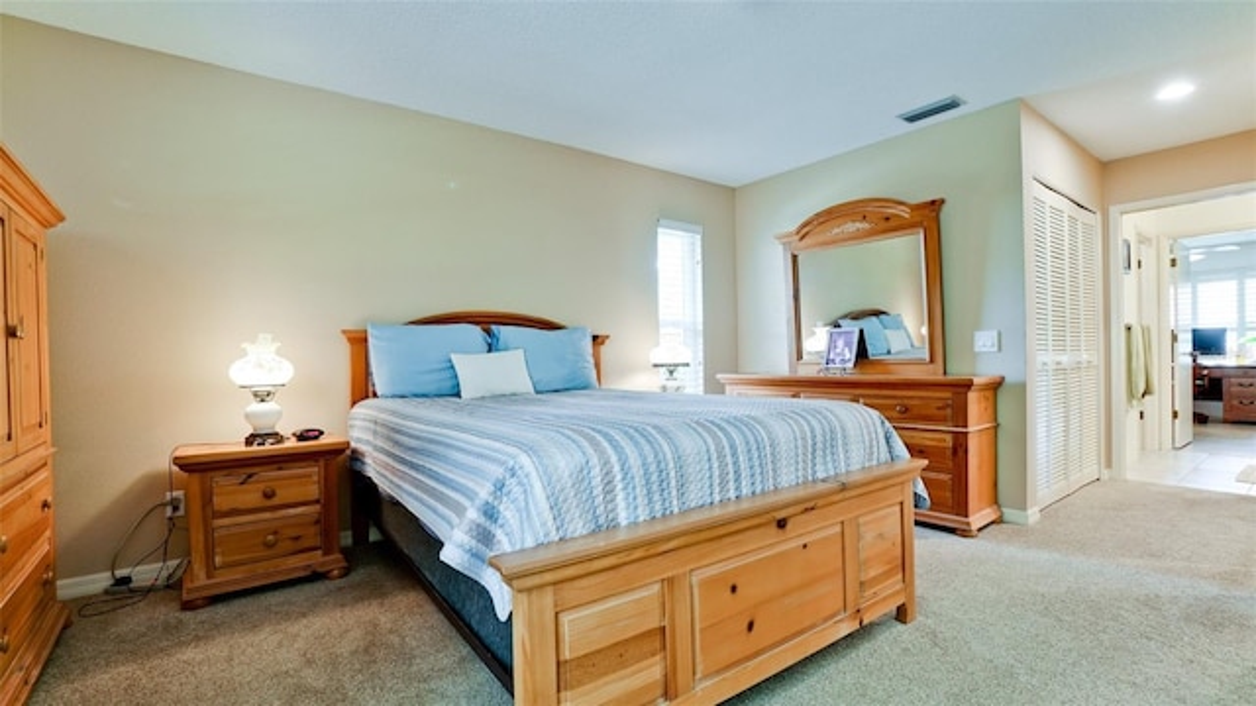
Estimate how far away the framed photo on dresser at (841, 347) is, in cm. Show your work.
Opposite edges: (841, 326), (841, 373)
Real size ≈ 32.6 cm
Size in the image = 373 - 326 = 47 px
Focal length ≈ 580 px
Distance from the camera = focal length × real size / size in the image = 580 × 32.6 / 47 = 402.3 cm
